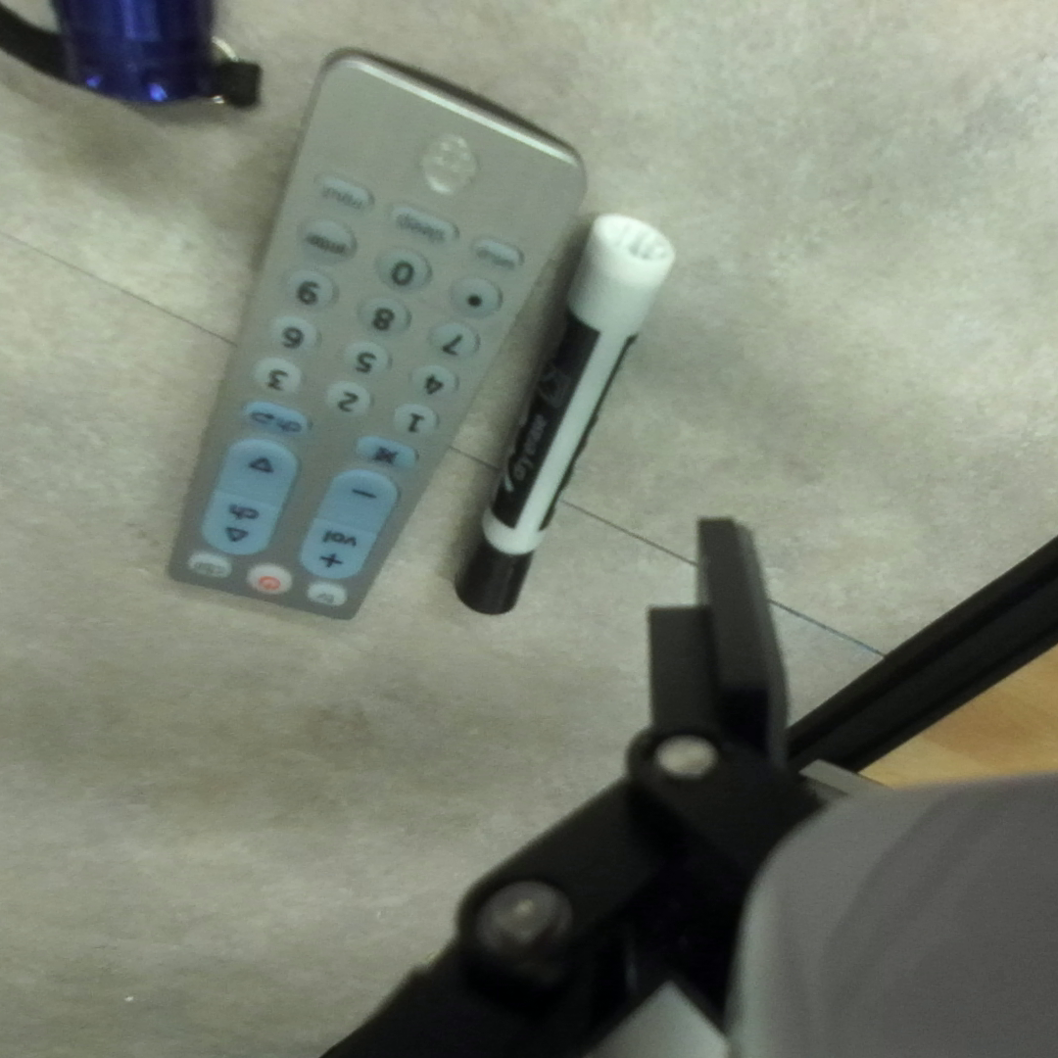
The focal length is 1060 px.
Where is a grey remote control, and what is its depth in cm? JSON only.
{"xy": [432, 189], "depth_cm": 18.9}
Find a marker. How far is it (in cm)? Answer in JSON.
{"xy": [628, 255], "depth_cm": 21.6}
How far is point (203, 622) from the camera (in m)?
0.311
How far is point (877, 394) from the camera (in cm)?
27.0
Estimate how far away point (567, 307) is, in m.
0.227
